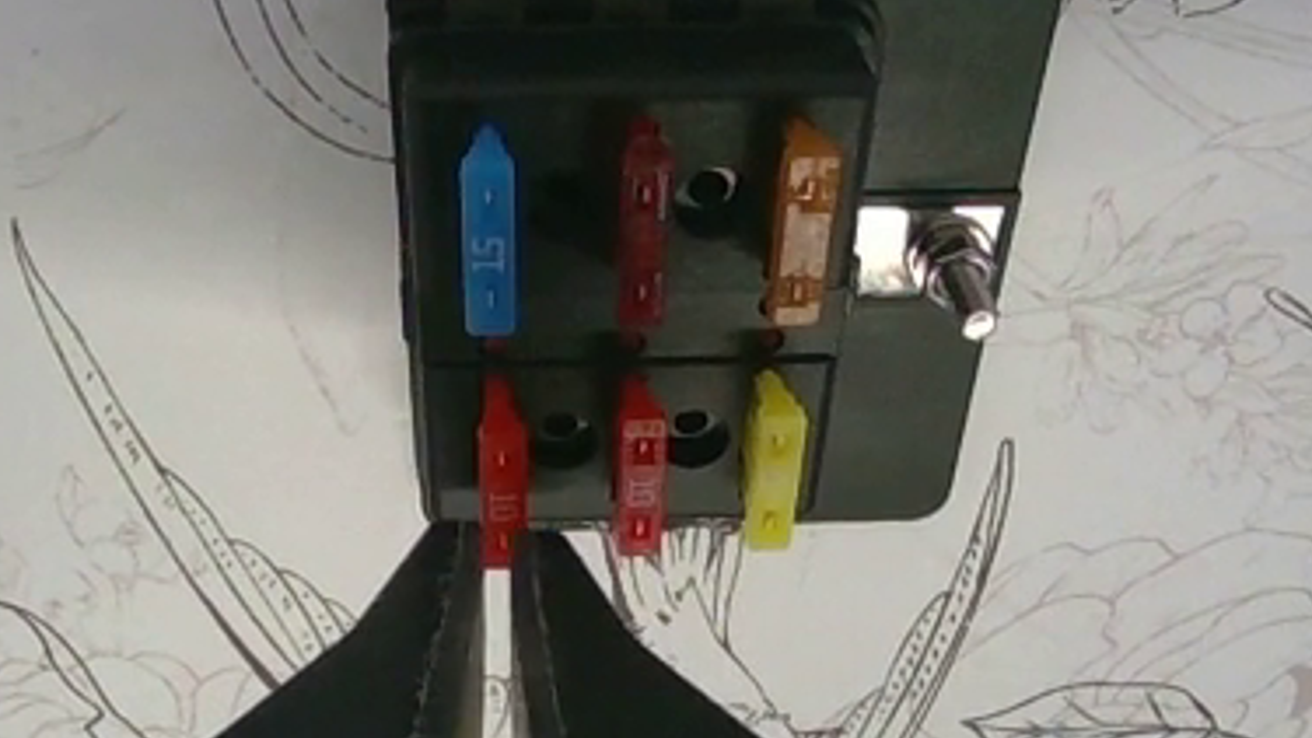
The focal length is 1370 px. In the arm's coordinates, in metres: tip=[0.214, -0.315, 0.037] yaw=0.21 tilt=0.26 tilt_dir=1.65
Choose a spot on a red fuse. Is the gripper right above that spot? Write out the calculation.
Red fuse: at (502, 442)
Going straight down, the gripper lands at: (451, 492)
Offset right in the image ≈ 0.005 m
Offset up in the image ≈ 0.011 m
Image right, in the arm's axes = (cos(yaw), sin(yaw)) = (cos(0.21), sin(0.21)) = (0.978, 0.208)
Image up, in the arm's axes = (-sin(yaw), cos(yaw)) = (-0.208, 0.978)
Move = offset right * image right + offset up * image up = 0.005 * (0.978, 0.208) + 0.011 * (-0.208, 0.978) = (0.003, 0.012) m
Target = tip + move = (0.214, -0.315) + (0.003, 0.012) = (0.217, -0.303) m
Distance to move = sqrt(0.003^2 + 0.012^2) = 0.012 m
Lined up (within 0.02 m)? 0.012 < 0.02, so yes
